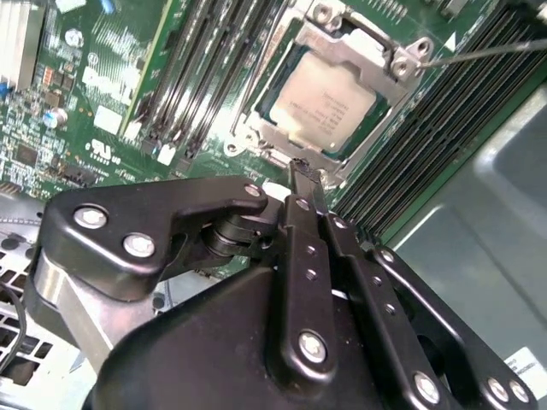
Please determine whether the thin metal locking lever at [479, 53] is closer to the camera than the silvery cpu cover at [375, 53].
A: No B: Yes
B
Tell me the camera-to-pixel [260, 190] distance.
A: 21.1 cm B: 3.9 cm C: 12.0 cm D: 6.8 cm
C
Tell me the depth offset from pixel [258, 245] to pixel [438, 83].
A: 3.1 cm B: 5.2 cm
B
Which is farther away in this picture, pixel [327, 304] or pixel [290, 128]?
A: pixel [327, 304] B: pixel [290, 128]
B
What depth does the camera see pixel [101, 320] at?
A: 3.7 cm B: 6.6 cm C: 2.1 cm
B
